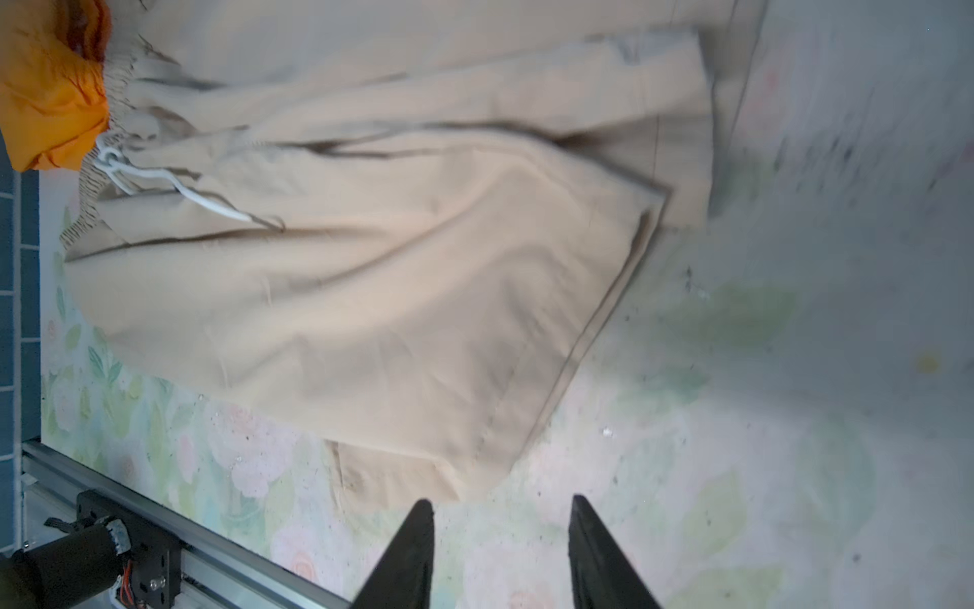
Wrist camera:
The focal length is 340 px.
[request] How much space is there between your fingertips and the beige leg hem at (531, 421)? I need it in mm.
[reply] Estimated at 97 millimeters.
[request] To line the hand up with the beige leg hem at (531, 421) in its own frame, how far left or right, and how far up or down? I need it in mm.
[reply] Move the gripper 22 millimeters to the right and 46 millimeters down.
